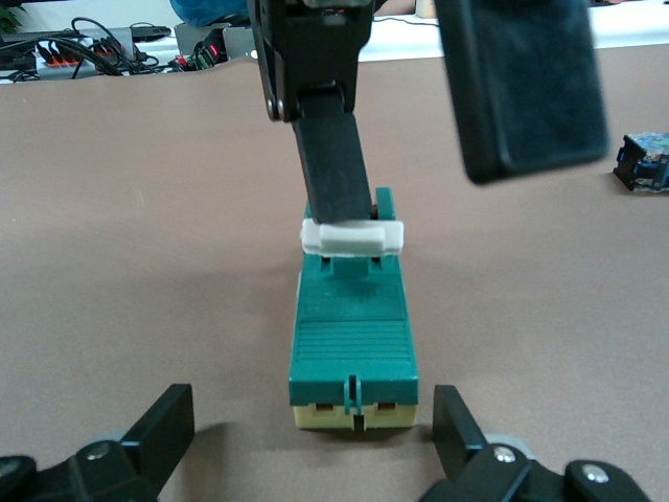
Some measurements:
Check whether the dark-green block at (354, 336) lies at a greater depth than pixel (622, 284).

No

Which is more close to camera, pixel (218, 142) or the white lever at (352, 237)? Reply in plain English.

Of the two, pixel (218, 142) and the white lever at (352, 237), the one nearest the camera is the white lever at (352, 237).

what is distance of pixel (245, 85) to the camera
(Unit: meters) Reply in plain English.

The distance between the lens and pixel (245, 85) is 0.572 m.

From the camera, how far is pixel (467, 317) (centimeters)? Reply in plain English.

Relative to the camera, pixel (467, 317) sits at a depth of 19.3 cm.

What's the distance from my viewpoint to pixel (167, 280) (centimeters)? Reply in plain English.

The distance from the camera to pixel (167, 280) is 22.5 cm.

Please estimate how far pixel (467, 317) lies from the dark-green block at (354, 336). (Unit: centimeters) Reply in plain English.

Between pixel (467, 317) and the dark-green block at (354, 336), the distance is 7.3 cm.

